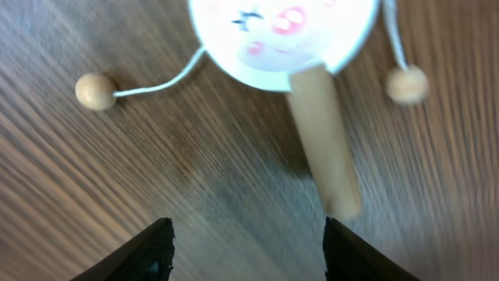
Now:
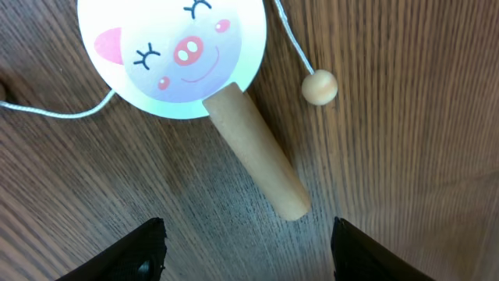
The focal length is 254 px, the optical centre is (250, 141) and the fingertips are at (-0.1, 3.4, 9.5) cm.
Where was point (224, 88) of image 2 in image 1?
[313, 67]
